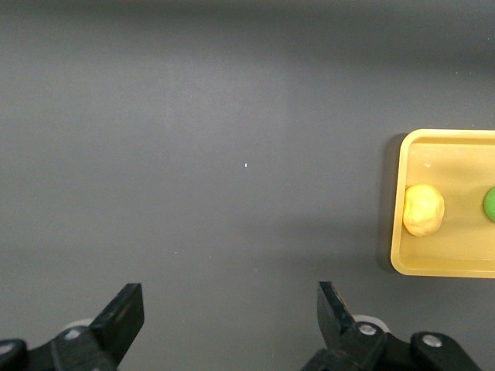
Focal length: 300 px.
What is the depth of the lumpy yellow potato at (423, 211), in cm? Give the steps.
Real span ≈ 9.2 cm
Edges: (423, 184), (423, 236)
Span in pixels = 236 - 184 = 52 px
Depth = focal length * real span / span in pixels = 300 * 9.2 / 52 = 53.1 cm
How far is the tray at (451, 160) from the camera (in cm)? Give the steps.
Real span ≈ 26.1 cm
Edges: (442, 275), (445, 130)
Span in pixels = sqrt((445 - 442)^2 + (275 - 130)^2) = 145 px
Depth = focal length * real span / span in pixels = 300 * 26.1 / 145 = 54.0 cm
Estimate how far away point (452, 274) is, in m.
0.540
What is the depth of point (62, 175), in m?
0.574
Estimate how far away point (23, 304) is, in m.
0.609
